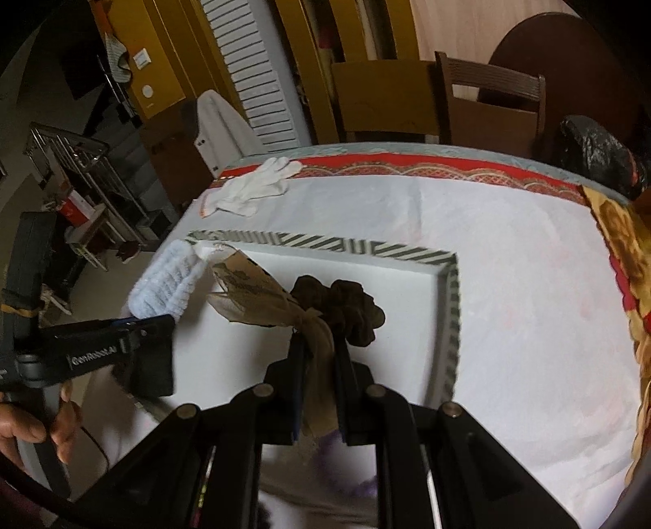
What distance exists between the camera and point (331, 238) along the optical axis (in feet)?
0.780

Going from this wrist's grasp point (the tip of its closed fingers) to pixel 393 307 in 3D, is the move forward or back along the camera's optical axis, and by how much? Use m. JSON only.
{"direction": "forward", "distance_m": 0.090}

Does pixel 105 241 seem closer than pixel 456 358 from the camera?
No

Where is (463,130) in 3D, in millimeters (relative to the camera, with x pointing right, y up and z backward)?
(448, 445, -550)

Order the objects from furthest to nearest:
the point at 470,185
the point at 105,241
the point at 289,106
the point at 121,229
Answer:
the point at 105,241 → the point at 121,229 → the point at 289,106 → the point at 470,185

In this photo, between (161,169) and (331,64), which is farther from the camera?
(161,169)

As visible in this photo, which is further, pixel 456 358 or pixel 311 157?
pixel 311 157

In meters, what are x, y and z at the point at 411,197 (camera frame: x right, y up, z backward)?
(0.130, 0.109, -0.305)

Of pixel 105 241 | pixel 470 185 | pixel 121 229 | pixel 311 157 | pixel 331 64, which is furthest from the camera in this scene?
pixel 105 241

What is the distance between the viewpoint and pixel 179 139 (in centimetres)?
77.5

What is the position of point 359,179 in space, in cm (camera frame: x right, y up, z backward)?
(6.8, 14.9, -35.1)

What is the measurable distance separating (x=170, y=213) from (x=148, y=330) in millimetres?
2233

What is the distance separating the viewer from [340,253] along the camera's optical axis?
25.1 centimetres

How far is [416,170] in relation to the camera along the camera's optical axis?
0.338m

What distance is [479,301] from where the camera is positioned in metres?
0.201

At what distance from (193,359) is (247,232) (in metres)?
0.155

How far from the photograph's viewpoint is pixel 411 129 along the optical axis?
2.230 ft

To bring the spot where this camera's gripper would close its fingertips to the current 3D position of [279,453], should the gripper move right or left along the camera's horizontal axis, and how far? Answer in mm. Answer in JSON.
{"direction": "left", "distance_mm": 30}

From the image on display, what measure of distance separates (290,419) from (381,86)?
0.875 metres

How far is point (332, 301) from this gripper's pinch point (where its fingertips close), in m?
0.027

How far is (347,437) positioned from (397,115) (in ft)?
2.873

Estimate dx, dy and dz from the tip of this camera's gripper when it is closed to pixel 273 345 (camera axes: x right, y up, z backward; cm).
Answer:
(-4.0, -2.7, -9.7)

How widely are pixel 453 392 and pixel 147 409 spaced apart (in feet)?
0.864

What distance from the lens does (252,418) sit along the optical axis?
64 mm

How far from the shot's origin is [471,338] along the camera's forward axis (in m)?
0.185

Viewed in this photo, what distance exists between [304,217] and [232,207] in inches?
5.21

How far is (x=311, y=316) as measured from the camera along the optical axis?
0.123 meters
